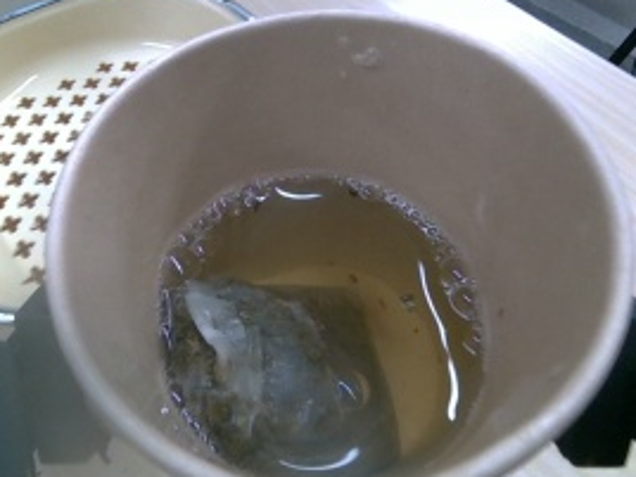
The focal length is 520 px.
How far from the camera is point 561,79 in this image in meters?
0.388

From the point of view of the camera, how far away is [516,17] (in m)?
0.426

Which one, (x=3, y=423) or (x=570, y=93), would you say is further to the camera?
(x=570, y=93)

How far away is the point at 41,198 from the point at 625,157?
0.345 meters

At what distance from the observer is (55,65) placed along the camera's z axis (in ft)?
0.695

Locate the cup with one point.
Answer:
(342, 255)

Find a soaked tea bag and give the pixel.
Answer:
(271, 369)

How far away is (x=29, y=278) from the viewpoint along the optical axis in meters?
0.163

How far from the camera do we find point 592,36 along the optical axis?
4.898 ft

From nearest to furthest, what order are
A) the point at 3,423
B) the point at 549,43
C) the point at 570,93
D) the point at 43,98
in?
the point at 3,423, the point at 43,98, the point at 570,93, the point at 549,43

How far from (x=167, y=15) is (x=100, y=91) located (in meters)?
0.045

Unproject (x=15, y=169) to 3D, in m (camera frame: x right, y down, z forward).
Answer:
(-0.116, -0.026, 0.185)

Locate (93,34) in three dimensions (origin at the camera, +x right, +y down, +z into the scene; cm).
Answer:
(-9.9, -9.0, 21.5)

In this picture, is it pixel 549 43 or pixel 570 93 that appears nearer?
pixel 570 93

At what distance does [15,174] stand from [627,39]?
102.0cm

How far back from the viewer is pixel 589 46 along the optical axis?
1.460m

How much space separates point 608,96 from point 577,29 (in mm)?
1336

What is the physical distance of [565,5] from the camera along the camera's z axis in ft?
5.169

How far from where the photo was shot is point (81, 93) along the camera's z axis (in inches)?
8.21
